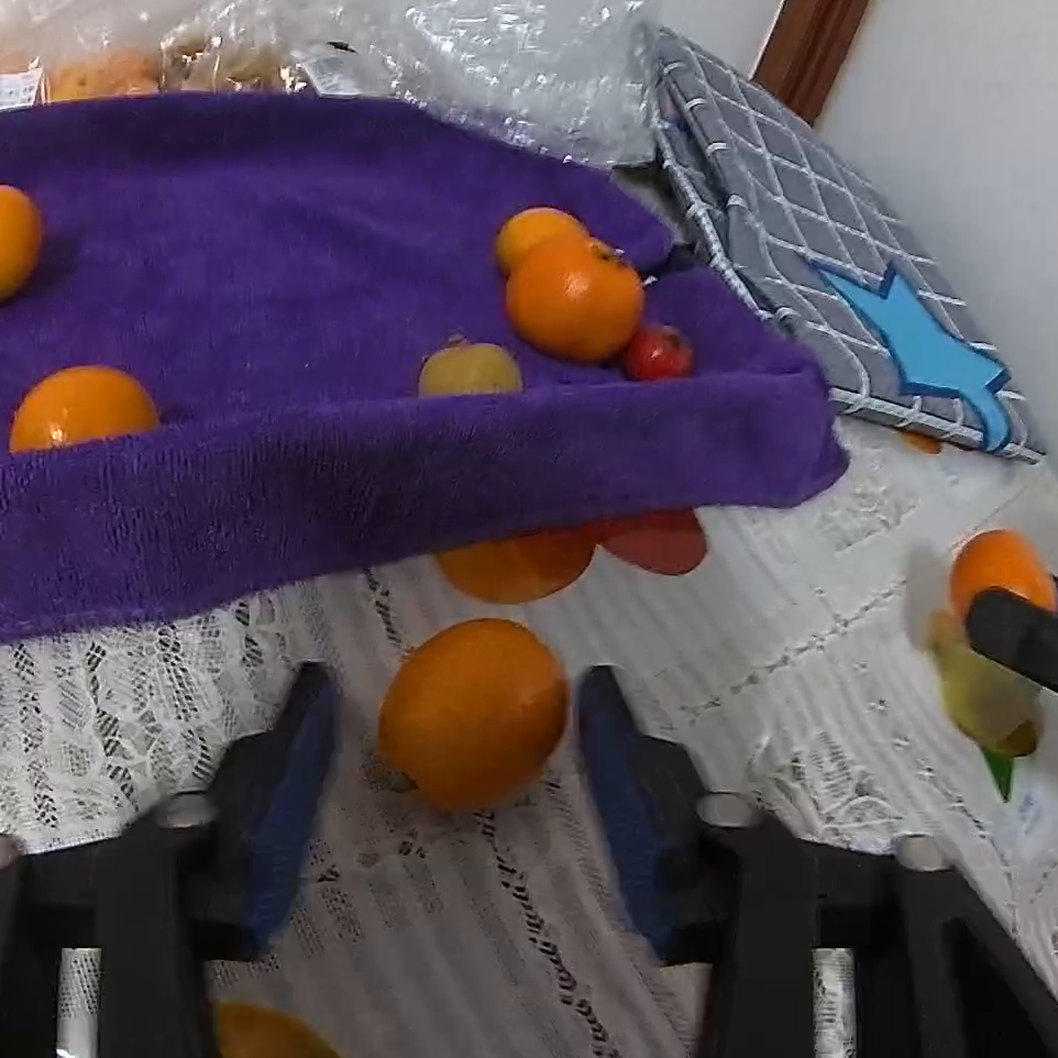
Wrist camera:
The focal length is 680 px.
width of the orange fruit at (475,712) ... 33 mm
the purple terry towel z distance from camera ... 211 mm
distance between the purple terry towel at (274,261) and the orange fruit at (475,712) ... 170 mm
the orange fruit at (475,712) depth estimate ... 106 mm
